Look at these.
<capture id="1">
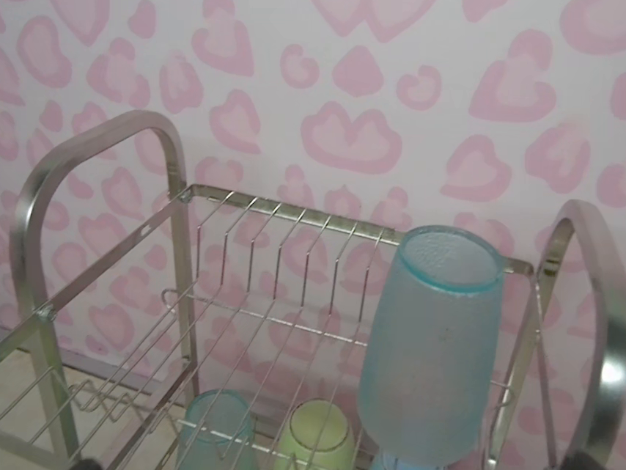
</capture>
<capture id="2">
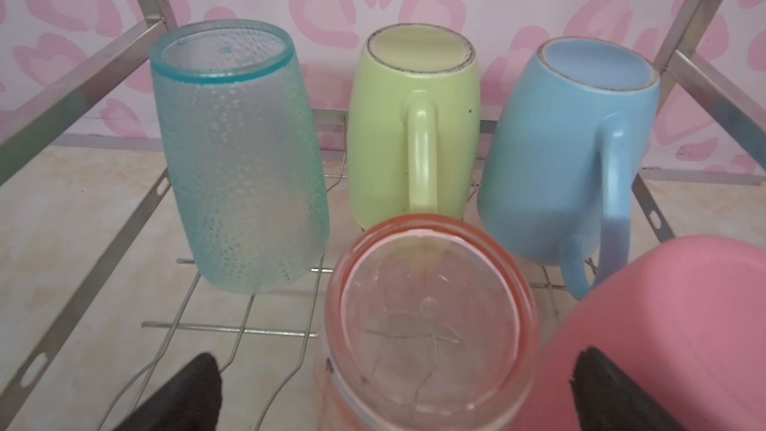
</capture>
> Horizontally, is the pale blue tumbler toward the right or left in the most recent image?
left
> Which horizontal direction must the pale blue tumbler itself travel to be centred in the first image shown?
left
